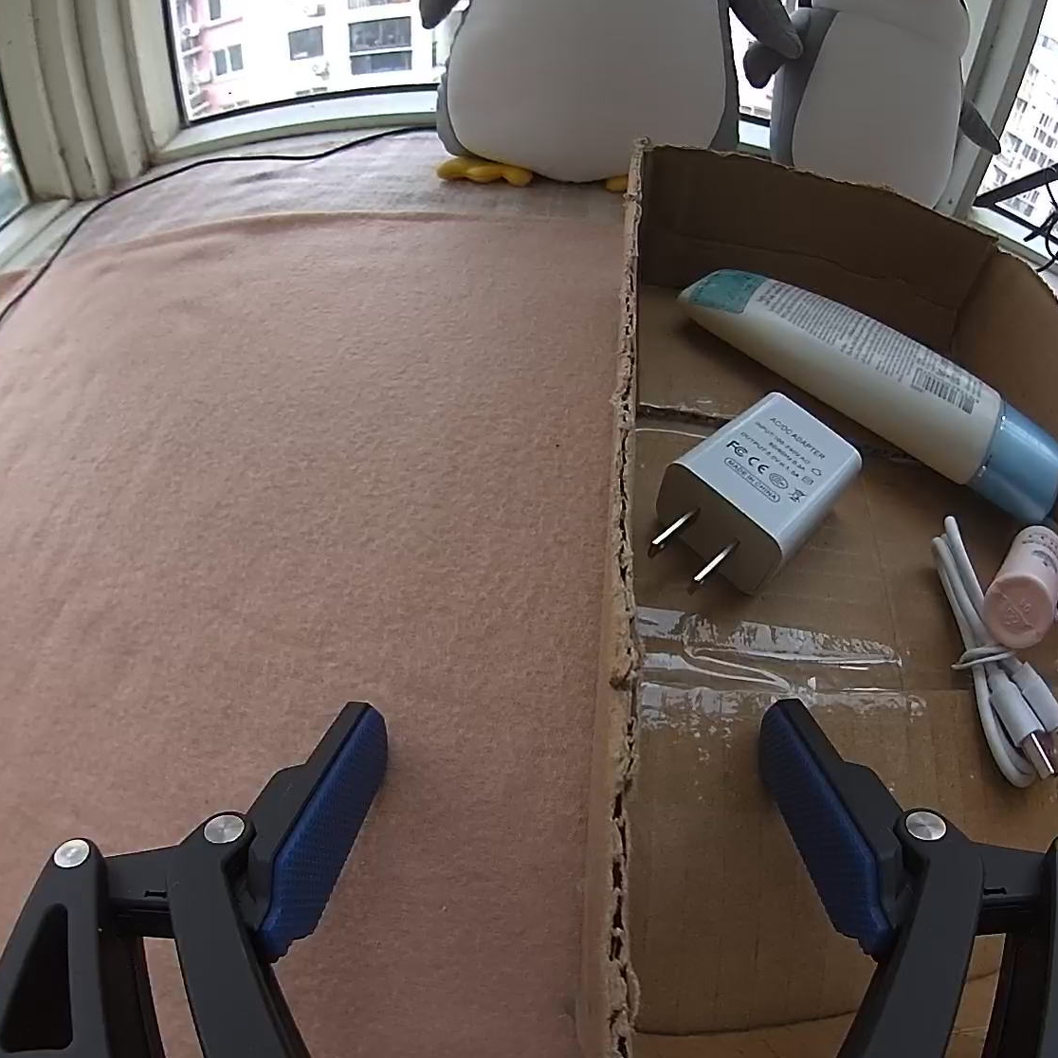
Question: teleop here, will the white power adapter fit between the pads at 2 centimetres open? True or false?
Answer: False.

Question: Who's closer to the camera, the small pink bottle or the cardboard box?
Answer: The cardboard box.

